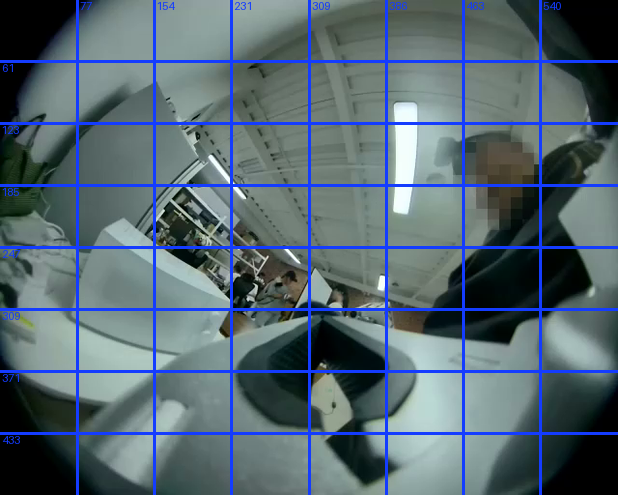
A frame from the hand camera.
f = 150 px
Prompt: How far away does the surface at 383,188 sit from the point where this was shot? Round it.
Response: ~6 ft

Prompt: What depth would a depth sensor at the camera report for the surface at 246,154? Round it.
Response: ~8 ft

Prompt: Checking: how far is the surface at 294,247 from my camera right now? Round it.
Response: ~16 ft

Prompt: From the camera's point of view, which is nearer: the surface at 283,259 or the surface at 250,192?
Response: the surface at 250,192

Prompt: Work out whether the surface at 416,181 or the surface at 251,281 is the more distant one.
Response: the surface at 251,281

